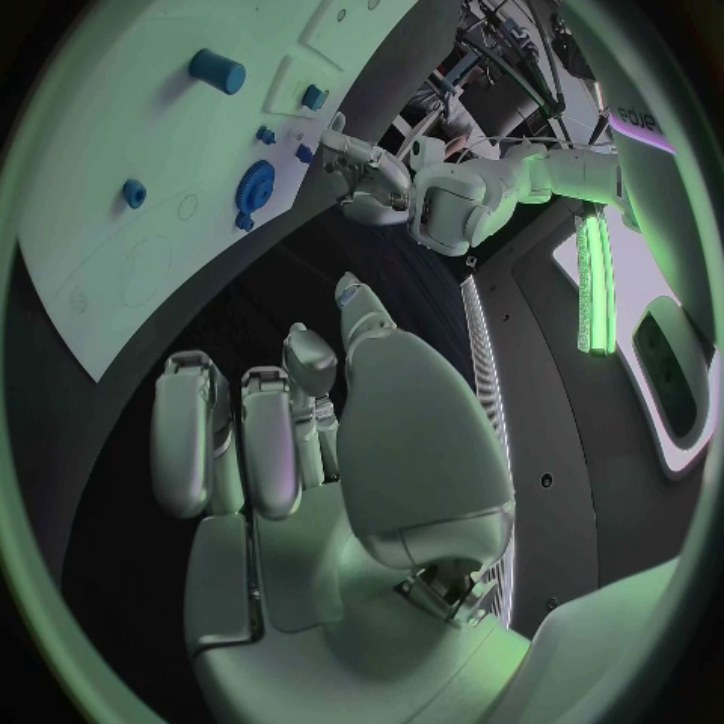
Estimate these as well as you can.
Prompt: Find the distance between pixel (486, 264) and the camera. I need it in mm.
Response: roughly 2423 mm

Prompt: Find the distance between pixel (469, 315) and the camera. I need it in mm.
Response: roughly 2235 mm

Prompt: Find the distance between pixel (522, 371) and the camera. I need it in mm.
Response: roughly 1371 mm

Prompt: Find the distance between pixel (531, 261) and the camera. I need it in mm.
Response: roughly 1770 mm

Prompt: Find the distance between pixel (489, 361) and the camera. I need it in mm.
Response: roughly 1704 mm

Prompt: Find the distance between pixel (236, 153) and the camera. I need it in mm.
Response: roughly 142 mm

